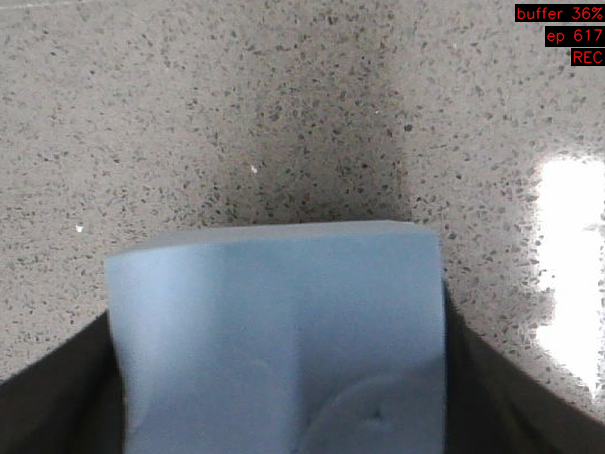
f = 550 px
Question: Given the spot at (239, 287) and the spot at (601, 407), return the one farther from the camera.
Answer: the spot at (601, 407)

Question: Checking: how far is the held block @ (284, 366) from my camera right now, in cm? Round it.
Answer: around 9 cm

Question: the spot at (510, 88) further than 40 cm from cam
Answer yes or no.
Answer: no

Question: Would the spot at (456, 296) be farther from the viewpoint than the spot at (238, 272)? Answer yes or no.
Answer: yes

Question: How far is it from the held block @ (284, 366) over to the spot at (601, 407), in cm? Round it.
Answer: around 16 cm

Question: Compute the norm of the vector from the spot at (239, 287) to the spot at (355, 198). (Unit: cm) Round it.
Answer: around 14 cm

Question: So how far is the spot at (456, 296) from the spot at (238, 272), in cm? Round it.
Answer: around 15 cm

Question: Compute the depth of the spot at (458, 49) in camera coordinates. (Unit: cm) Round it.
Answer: around 22 cm

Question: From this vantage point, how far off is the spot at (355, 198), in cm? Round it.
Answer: around 23 cm

